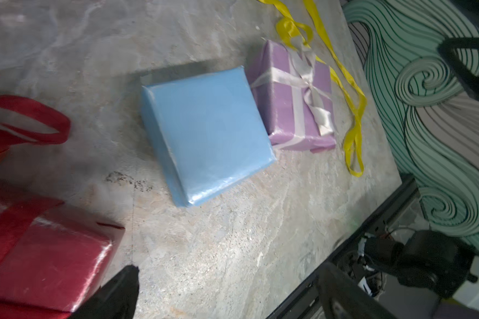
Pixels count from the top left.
the light blue box located at (200, 113) left or right of hand: left
the red box located at (49, 271) left or right of hand: left
the red box located at (49, 271) forward distance from tips along the gripper's axis: 0.03 m
the red box located at (49, 271) vertical displacement from TCP boresight, wrist camera: down 0.05 m
forward gripper travel left to the light blue box located at (200, 113): 0.15 m
